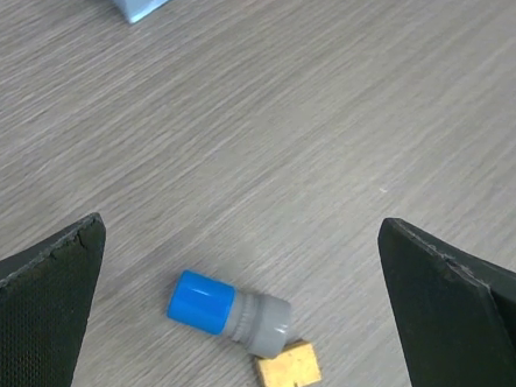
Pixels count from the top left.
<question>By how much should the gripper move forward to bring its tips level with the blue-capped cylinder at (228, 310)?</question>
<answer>About 0.015 metres.</answer>
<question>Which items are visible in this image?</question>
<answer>A blue and grey cylindrical object, a yellow block, part of a light blue object and two dark gripper fingers are visible on a grey surface.</answer>
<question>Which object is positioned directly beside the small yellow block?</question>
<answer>The blue and grey cylindrical object.</answer>
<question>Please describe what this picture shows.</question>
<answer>The picture shows a blue and grey cylindrical object lying beside a small yellow block on a grey wood-grain surface, with two dark gripper fingers at the sides and part of a light blue object at the top edge.</answer>
